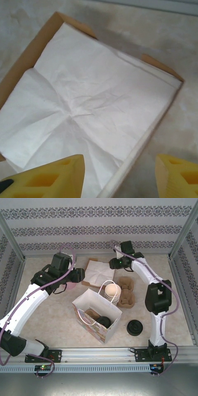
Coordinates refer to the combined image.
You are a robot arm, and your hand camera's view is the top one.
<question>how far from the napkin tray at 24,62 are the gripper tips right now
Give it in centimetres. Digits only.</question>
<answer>22.0</answer>
